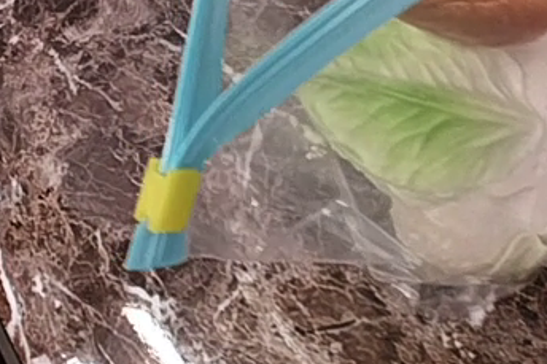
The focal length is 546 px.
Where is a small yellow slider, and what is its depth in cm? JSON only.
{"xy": [169, 196], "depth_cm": 10.9}
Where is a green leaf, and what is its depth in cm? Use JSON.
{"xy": [407, 110], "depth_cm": 15.2}
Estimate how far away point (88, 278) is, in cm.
24.8
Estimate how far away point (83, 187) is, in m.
0.270
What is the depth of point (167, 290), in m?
0.240
